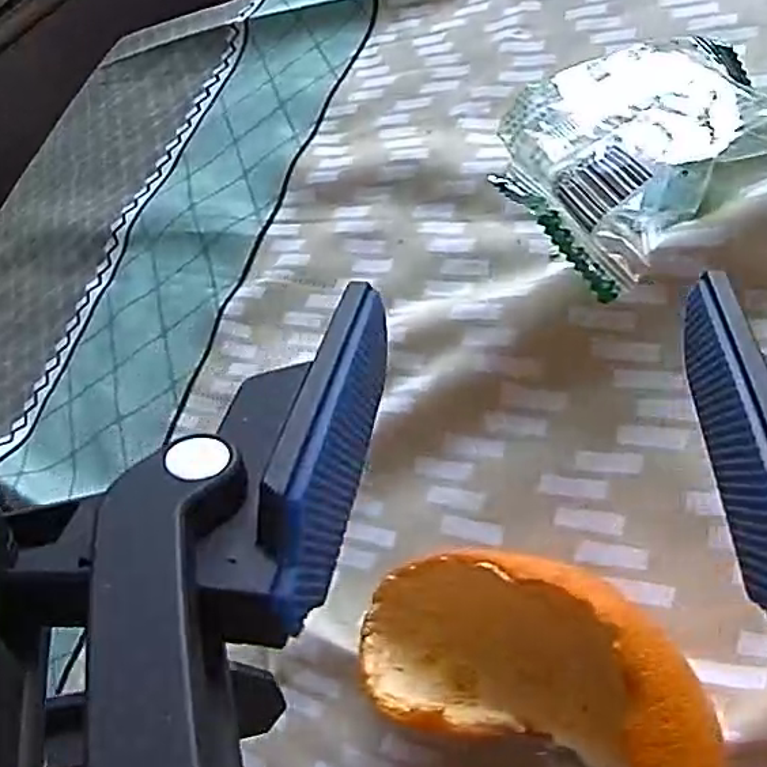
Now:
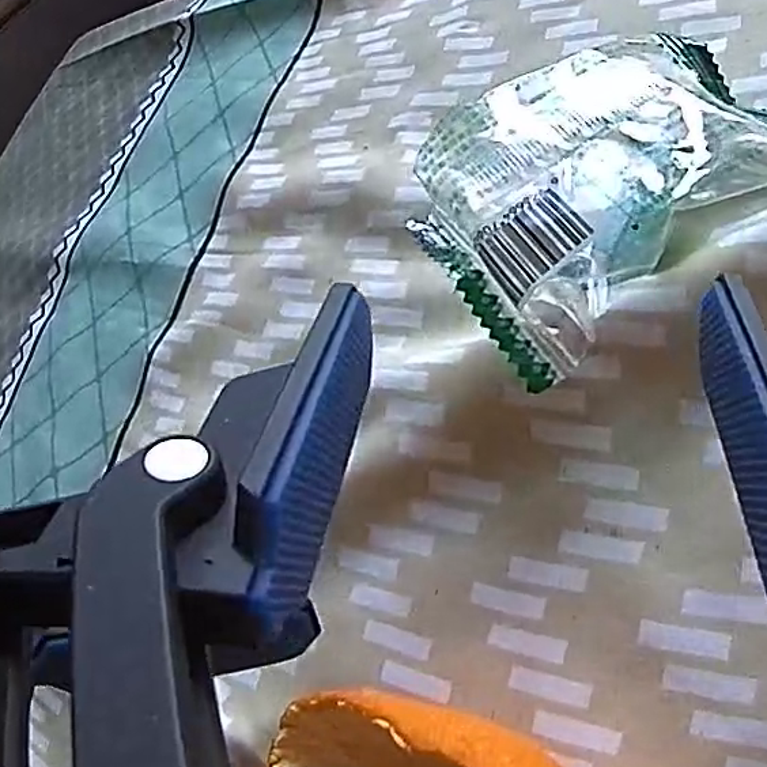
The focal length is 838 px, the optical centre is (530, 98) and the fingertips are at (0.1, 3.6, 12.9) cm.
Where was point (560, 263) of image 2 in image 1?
[623, 203]
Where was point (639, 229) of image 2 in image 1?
[684, 178]
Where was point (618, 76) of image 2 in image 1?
[664, 65]
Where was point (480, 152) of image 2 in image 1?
[556, 118]
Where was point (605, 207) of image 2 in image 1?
[658, 161]
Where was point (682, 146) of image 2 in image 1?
[717, 118]
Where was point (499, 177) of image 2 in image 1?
[573, 137]
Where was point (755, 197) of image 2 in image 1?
out of view
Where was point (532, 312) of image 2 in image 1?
[599, 242]
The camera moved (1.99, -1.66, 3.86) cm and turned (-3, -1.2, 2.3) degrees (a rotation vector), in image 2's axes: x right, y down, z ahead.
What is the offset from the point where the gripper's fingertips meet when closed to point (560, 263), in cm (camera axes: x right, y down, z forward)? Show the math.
Same point in image 1: (623, 203)
Lens distortion: small
With the camera's turn undone = (623, 203) rotated by (3, 1.2, -2.3) degrees = (644, 155)
Parallax in y = 155 − 263 = -108 px
Pixels from centre = 155 − 98 = 57 px
Depth = (focal length × move down − pixels from centre × move ahead) ÷ parallax = (838 × (-1.66) − 57 × 3.86) ÷ (-108) = (-1391.08 − 220.02) ÷ (-108) = -1611.1 ÷ (-108) = 14.9 cm
Right of the camera = (x − centre x) × depth ÷ focal length = (560 − 530) × 14.9 ÷ 838 = 0.5 cm
Down from the camera = (y − centre y) × depth ÷ focal length = (263 − 98) × 14.9 ÷ 838 = 2.9 cm
Offset = (right, down, depth) − fingertips = (0.5, 2.9, 14.9) − (0.1, 3.6, 12.9) = (0.4, -0.7, 2.0) cm
If I closed now, would that point be between the fingertips? no
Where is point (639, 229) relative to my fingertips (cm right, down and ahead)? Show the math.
Same point in image 1: (684, 178)
Lens distortion: small
With the camera's turn undone = (684, 178) rotated by (3, 1.2, -2.3) degrees = (704, 128)
Parallax in y = 128 − 229 = -101 px
Pixels from centre = 128 − 98 = 30 px
Depth = (focal length × move down − pixels from centre × move ahead) ÷ parallax = (838 × (-1.66) − 30 × 3.86) ÷ (-101) = (-1391.08 − 115.8) ÷ (-101) = -1506.88 ÷ (-101) = 14.9 cm
Right of the camera = (x − centre x) × depth ÷ focal length = (639 − 530) × 14.9 ÷ 838 = 1.9 cm
Down from the camera = (y − centre y) × depth ÷ focal length = (229 − 98) × 14.9 ÷ 838 = 2.3 cm
Offset = (right, down, depth) − fingertips = (1.9, 2.3, 14.9) − (0.1, 3.6, 12.9) = (1.8, -1.3, 2.0) cm
If I closed now, would that point be between the fingertips? no
